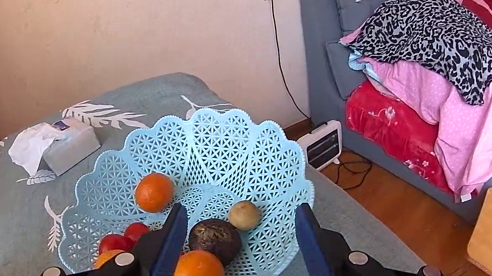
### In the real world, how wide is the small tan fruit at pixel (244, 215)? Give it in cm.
2.5 centimeters

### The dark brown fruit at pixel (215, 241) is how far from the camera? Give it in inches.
7.2 inches

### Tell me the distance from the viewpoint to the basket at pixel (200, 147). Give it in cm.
27.3 centimeters

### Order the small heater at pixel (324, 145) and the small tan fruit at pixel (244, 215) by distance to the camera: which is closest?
The small tan fruit

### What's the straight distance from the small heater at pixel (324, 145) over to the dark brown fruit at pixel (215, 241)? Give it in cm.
119.6 centimeters

